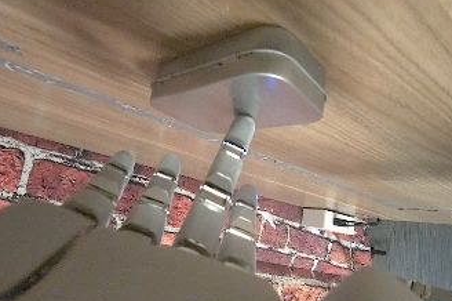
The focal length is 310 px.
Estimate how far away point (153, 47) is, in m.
0.163
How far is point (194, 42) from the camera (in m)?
0.151
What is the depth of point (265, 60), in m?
0.127
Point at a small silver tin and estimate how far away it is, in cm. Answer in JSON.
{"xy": [240, 78], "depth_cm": 13.3}
